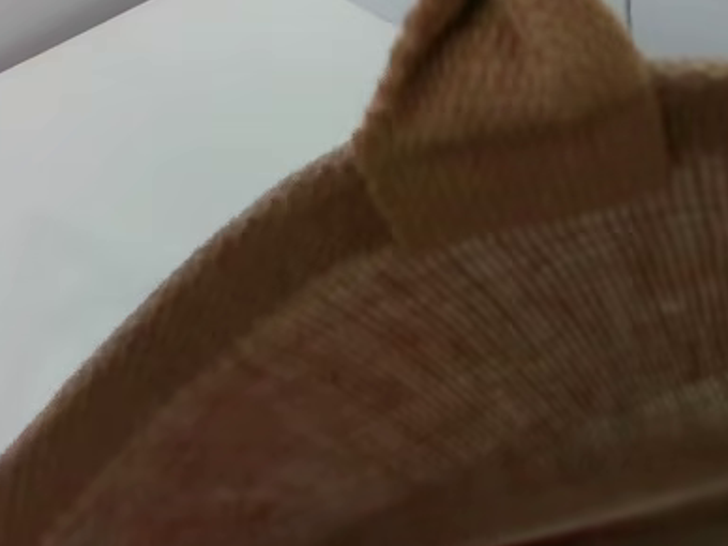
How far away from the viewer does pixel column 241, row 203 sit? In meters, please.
0.576 m
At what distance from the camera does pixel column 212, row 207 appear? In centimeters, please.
57.8 cm
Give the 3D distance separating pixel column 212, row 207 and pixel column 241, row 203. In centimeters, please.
1.5 cm
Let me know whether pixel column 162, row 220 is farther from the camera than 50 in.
No
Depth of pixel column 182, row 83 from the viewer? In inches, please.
26.8 in
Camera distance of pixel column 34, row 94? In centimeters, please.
70.9 cm
